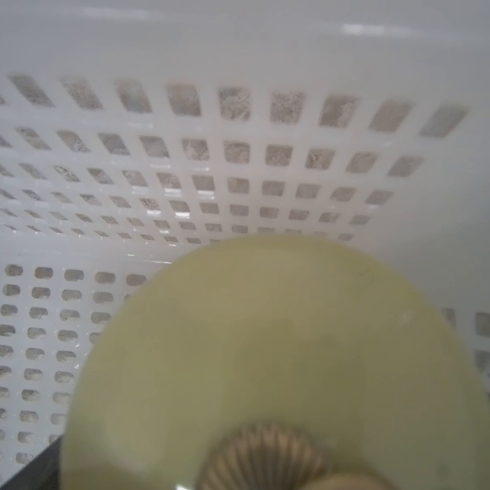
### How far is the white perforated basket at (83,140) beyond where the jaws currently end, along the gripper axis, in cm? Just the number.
0.6

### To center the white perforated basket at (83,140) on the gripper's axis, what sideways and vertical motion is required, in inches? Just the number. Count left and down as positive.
1.5, -3.2

